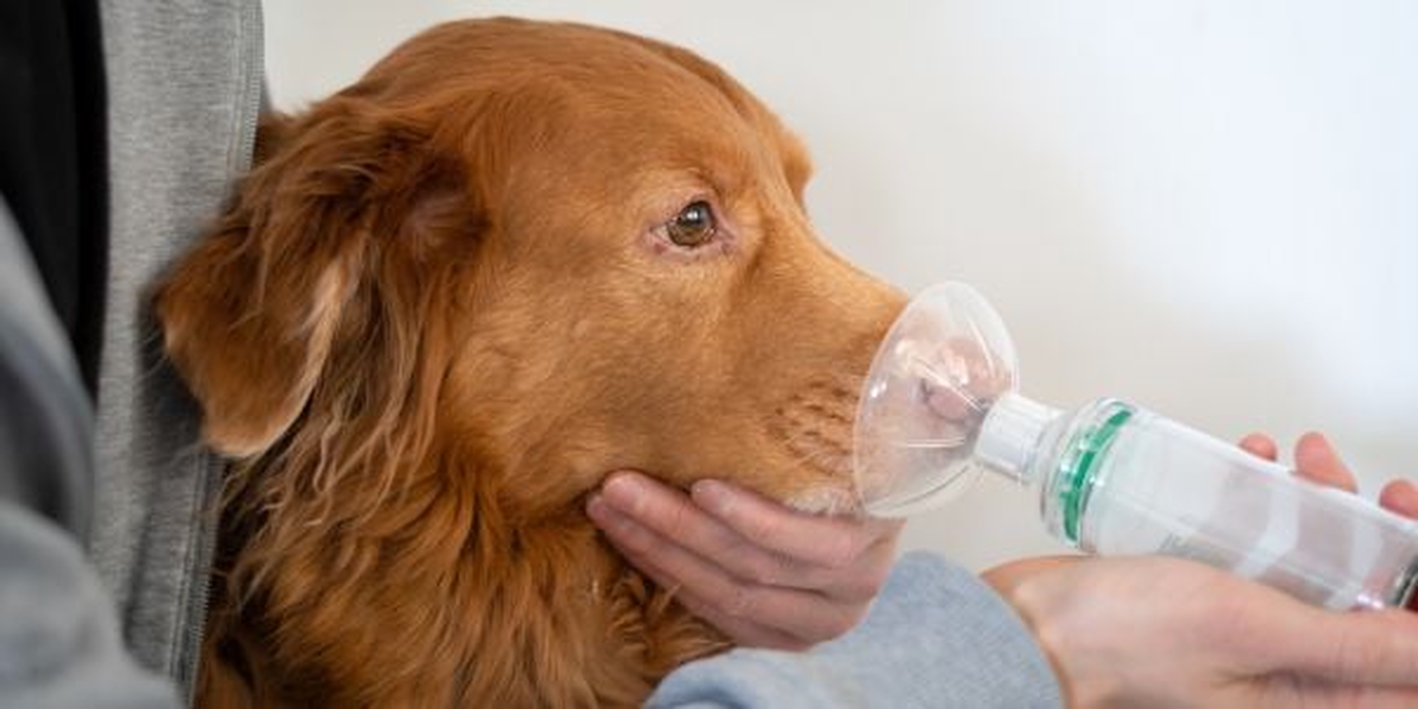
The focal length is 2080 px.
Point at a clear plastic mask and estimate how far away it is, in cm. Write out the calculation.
Pixel: (929, 400)
Opposite edges: (885, 516), (972, 289)
Apparent size = √((972 − 885)² + (516 − 289)²) = 243 px
Physical size ≈ 7.8 cm
Distance = focal length × physical size ÷ apparent size = 2080 × 7.8 ÷ 243 = 66.8 cm
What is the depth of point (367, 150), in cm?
65.4
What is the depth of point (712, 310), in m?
0.69
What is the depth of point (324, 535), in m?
0.68
